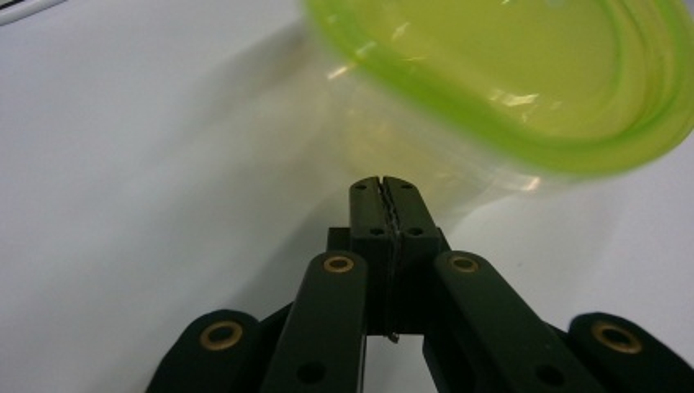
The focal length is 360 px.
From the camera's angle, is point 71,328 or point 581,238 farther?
point 581,238

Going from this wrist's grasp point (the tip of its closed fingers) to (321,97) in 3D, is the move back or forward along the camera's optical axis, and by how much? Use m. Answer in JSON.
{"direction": "forward", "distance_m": 0.020}

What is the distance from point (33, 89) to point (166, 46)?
1.85 inches

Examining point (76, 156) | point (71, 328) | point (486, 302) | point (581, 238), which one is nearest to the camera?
point (486, 302)

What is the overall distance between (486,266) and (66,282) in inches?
4.43

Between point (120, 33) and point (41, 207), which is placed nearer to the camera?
point (41, 207)

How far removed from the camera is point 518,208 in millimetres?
135

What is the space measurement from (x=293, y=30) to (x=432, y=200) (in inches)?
3.85

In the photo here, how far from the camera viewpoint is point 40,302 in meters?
0.097

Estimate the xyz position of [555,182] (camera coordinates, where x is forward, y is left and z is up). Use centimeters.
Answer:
(14.0, -8.3, 0.6)

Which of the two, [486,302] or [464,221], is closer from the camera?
[486,302]

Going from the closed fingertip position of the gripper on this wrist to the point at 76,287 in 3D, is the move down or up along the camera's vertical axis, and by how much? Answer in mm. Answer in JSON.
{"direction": "down", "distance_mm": 18}

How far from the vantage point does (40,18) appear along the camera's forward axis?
13.6 centimetres

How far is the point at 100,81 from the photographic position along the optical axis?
130 millimetres

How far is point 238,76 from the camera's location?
0.464 ft

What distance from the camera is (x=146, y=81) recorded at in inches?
5.23

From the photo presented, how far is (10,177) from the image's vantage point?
11.0cm

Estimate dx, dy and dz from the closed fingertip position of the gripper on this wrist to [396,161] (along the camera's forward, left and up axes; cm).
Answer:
(1.3, -0.8, 2.0)

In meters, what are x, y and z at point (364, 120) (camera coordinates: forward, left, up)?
(0.131, -0.006, 0.028)

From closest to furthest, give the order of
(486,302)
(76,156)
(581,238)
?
(486,302), (76,156), (581,238)

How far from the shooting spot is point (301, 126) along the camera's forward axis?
132mm

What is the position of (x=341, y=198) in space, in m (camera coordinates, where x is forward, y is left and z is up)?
(0.111, 0.002, -0.001)

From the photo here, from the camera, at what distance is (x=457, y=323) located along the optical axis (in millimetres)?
61

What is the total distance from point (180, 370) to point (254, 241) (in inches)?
2.61

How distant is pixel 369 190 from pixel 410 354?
5.2cm

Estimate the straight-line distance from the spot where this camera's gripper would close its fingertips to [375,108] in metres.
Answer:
0.046

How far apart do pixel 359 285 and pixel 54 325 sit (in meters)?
0.089
